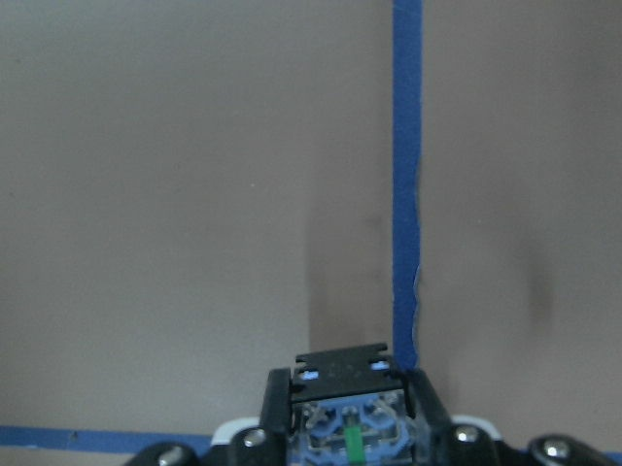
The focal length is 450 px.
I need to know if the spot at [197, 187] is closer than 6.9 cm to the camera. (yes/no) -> no
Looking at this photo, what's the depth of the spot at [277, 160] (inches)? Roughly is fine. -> 6 in
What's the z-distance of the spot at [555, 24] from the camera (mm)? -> 147 mm
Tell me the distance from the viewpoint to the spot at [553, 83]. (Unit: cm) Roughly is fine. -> 15 cm
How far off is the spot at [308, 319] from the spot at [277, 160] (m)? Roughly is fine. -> 0.06 m
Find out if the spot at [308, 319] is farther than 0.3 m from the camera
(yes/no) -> no
